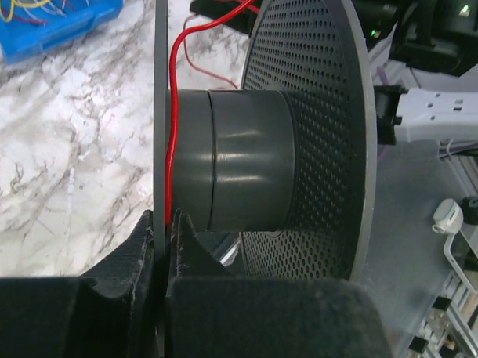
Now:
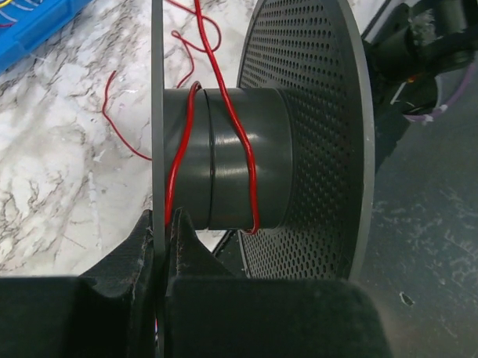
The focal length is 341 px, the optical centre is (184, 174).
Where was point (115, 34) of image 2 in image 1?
[120, 53]
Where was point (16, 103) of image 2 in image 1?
[19, 91]
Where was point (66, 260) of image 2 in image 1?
[35, 242]
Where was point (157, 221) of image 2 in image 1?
on the gripper
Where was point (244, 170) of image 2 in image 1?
moved
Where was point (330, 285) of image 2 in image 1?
on the gripper
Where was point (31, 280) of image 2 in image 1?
on the gripper
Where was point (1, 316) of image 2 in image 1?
on the gripper
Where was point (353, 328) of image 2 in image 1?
on the gripper
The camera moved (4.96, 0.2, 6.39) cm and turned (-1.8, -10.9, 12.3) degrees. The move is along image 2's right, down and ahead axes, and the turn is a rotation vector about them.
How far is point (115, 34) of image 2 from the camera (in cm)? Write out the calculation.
Same point in image 1: (120, 53)
Lens distortion: small
Without the rotation = (120, 53) rotated by (1.8, 10.9, -12.3) degrees = (160, 53)
Disparity in x = 160 - 115 = 45 px
Pixels from centre = 160 - 184 = -24 px
Depth = (focal length · move right - pixels from centre · move ahead) / disparity = (341 · 4.96 - (-24) · 6.39) / 45 = (1691.36 - (-153.36)) / 45 = 1844.72 / 45 = 41.0 cm
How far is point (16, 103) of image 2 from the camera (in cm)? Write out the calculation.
Same point in image 1: (19, 91)
Lens distortion: small
Without the rotation = (19, 91) rotated by (1.8, 10.9, -12.3) degrees = (78, 114)
Disparity in x = 78 - 16 = 62 px
Pixels from centre = 78 - 184 = -106 px
Depth = (focal length · move right - pixels from centre · move ahead) / disparity = (341 · 4.96 - (-106) · 6.39) / 62 = (1691.36 - (-677.34)) / 62 = 2368.7 / 62 = 38.2 cm
